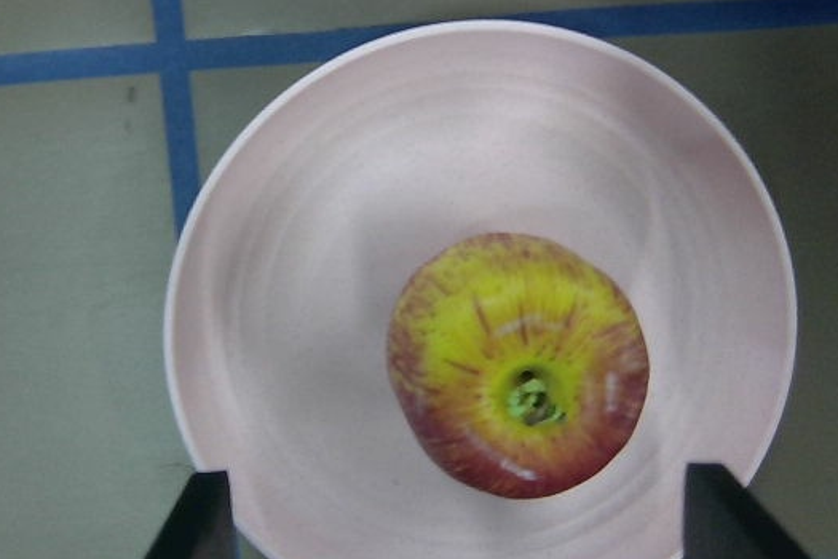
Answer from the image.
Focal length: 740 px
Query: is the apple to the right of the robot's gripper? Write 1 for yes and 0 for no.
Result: 1
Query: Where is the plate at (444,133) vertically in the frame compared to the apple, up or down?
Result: up
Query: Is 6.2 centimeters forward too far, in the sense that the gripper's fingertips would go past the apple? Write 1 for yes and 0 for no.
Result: 1
